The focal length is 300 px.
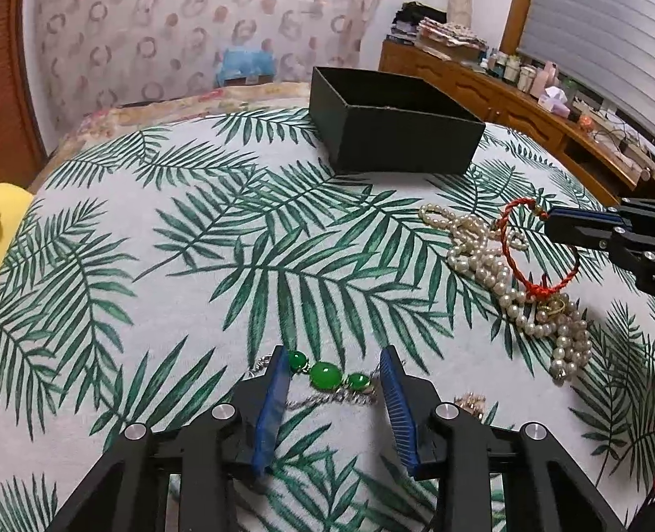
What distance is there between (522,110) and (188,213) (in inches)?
57.77

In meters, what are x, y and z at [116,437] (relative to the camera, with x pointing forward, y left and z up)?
(0.092, 0.094, -0.073)

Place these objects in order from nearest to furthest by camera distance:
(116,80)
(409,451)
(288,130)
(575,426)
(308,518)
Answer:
(409,451), (308,518), (575,426), (288,130), (116,80)

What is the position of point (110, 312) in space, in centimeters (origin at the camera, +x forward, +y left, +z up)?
(13.0, 11.7, -2.4)

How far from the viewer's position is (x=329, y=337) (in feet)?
0.457

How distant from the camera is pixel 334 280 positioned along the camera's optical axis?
0.530ft

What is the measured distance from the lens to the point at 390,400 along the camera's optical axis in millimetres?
95

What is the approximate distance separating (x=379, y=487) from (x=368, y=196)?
18.2 centimetres

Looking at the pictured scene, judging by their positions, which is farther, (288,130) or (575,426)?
(288,130)

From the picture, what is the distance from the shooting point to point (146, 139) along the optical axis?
0.829ft

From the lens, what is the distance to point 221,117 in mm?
280

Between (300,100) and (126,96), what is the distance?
130.1 centimetres

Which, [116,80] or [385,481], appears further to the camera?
[116,80]

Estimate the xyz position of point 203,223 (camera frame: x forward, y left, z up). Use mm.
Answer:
(178, 78, 27)

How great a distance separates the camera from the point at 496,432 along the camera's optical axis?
2.46 inches

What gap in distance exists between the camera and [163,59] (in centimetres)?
136.5

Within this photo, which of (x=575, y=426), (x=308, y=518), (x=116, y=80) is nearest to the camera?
(x=308, y=518)

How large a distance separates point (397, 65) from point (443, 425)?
2271mm

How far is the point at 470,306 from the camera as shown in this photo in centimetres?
16.0

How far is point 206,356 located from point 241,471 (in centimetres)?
7.1

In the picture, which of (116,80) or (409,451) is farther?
(116,80)

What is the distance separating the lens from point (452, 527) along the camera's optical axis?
3.6 cm

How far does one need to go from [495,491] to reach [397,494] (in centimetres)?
5.0
